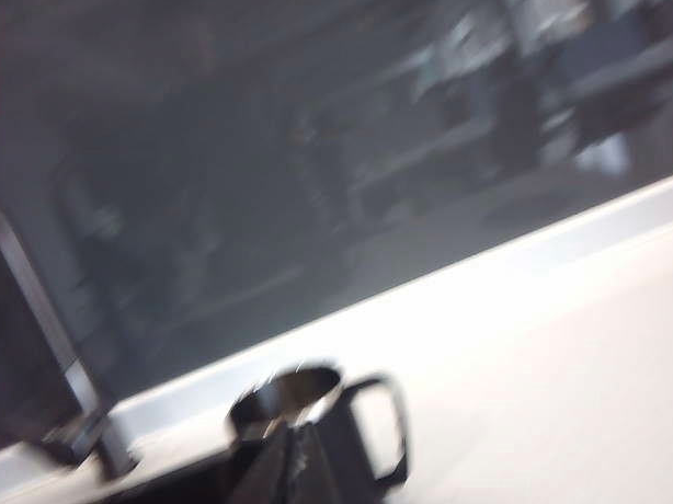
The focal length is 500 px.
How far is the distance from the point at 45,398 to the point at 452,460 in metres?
0.536

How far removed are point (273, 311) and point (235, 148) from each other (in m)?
0.213

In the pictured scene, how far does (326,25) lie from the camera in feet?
1.934

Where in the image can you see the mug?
[317,425]

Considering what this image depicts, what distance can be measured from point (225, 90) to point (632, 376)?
51.3 cm

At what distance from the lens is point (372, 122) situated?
61.3cm

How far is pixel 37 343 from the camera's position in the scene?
2.105 ft

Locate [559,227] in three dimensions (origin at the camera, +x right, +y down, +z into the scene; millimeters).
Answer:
(282, -31, 628)

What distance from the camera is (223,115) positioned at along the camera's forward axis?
604 millimetres

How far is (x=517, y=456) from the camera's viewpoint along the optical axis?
14.22 inches

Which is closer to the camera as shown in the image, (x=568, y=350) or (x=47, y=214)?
(x=568, y=350)

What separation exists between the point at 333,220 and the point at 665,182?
0.427 meters

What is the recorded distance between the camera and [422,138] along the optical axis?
61.9 centimetres

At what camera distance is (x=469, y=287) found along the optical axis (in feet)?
2.083

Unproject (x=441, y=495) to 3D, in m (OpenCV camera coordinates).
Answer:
(0.074, 0.173, 0.355)

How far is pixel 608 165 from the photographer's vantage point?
63.4 centimetres

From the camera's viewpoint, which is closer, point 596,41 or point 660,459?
point 660,459

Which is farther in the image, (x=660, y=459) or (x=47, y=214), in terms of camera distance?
(x=47, y=214)
